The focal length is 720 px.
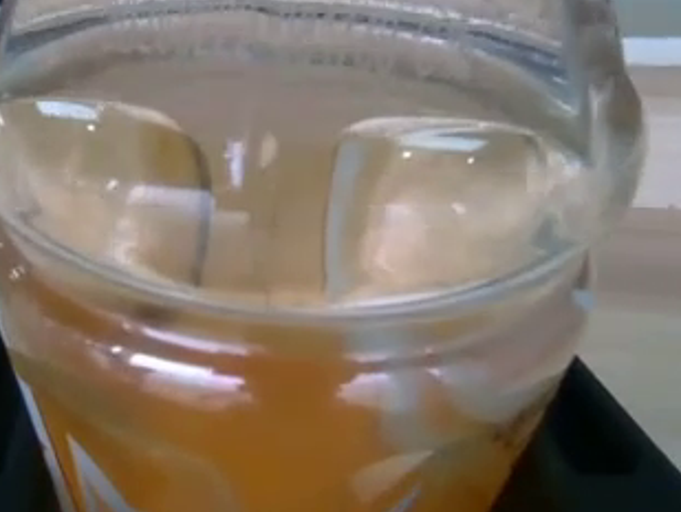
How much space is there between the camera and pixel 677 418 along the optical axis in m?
0.470

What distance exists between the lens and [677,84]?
595mm

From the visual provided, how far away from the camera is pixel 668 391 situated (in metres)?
0.490

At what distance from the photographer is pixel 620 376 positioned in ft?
1.643

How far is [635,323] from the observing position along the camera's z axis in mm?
544
